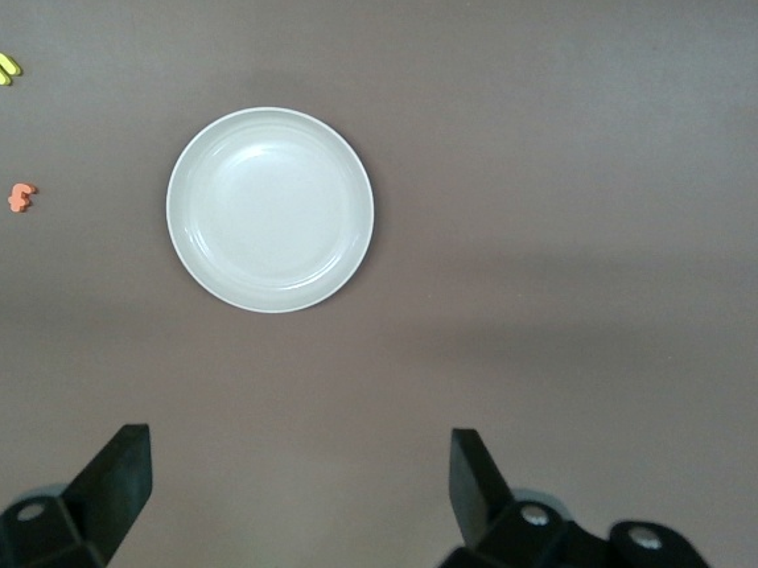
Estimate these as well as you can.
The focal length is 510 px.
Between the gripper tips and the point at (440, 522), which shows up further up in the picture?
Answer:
the gripper tips
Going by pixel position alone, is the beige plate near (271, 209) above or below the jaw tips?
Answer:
above
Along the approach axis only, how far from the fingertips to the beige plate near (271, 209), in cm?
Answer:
~36 cm
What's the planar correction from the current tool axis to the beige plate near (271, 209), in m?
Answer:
left by 0.05 m, then up by 0.06 m
